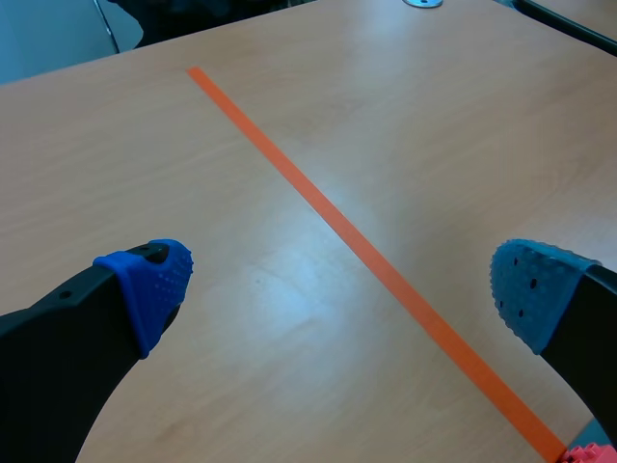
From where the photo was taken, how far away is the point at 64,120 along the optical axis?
17.29 inches

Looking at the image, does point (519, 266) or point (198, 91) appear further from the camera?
point (198, 91)

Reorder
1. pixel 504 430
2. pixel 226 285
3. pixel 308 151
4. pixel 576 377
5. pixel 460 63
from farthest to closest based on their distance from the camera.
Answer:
1. pixel 460 63
2. pixel 308 151
3. pixel 226 285
4. pixel 504 430
5. pixel 576 377

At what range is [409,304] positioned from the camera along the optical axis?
322 millimetres

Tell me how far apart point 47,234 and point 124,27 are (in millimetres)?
797

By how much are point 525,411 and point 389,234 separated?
0.177 m

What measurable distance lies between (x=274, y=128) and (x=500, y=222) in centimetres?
26.5

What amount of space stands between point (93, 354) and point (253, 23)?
0.612 metres

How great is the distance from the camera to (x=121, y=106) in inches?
17.96

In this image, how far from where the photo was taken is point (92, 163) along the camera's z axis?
1.318 feet

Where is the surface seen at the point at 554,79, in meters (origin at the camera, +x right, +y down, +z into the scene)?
(0.334, -0.219, 0.516)

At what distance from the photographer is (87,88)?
1.558 feet

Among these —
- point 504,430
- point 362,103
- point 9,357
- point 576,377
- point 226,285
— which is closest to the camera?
point 9,357

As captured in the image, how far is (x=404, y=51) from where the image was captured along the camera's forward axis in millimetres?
543

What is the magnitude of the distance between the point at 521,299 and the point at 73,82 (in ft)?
1.863

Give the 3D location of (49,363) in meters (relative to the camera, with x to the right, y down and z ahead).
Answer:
(-0.047, 0.022, 0.068)

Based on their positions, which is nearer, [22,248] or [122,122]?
[22,248]

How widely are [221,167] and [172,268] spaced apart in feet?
1.053

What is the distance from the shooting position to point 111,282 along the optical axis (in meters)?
0.083

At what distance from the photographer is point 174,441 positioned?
25.8cm

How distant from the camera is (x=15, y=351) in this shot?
0.061m

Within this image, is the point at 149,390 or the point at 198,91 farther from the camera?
the point at 198,91

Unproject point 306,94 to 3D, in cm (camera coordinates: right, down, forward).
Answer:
(-0.7, -18.4, 48.1)
